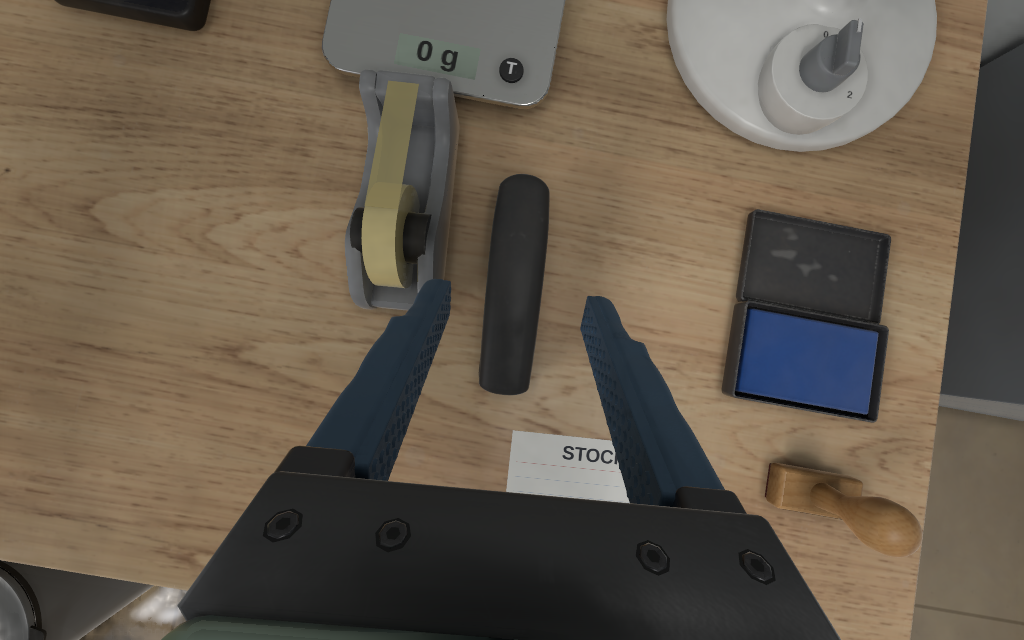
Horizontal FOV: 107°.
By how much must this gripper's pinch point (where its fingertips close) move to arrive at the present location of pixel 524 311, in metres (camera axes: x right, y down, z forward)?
(0.005, 0.001, 0.066)

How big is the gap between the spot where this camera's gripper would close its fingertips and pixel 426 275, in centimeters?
9.7

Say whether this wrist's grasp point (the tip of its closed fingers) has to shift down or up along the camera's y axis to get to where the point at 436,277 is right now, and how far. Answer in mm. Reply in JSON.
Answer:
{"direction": "up", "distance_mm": 22}

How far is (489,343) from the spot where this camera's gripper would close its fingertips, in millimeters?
75

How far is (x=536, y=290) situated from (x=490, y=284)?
29 mm

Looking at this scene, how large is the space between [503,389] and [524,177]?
134 mm

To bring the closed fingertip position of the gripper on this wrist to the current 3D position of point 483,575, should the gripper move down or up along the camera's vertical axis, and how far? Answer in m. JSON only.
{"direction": "down", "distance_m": 0.040}

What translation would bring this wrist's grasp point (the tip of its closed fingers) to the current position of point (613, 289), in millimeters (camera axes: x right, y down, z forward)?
(76, -17, 123)

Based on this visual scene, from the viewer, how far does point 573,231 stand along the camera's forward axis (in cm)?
29.2

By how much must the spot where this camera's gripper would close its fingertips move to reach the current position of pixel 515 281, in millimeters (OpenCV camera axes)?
(0, -17, 64)

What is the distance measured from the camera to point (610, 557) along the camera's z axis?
0.053 m

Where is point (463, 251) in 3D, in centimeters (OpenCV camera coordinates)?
(-3.7, -5.2, 28.9)

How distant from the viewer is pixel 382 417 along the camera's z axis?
0.286 ft

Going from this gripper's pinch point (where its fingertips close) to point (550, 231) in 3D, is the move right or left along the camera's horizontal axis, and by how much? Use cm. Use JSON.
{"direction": "right", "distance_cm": 2.7}

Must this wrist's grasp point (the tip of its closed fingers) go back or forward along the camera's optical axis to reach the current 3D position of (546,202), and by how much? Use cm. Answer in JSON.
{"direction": "forward", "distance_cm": 6.7}

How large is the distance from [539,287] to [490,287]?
3.0 centimetres

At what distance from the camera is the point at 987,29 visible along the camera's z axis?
0.477 m

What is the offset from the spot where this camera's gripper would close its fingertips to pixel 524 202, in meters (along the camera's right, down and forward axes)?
(0.005, -0.066, 0.064)

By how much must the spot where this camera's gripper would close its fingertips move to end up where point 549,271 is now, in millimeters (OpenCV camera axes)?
(26, -31, 122)

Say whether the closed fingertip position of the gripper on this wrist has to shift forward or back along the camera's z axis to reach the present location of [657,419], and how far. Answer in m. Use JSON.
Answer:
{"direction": "back", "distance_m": 0.073}
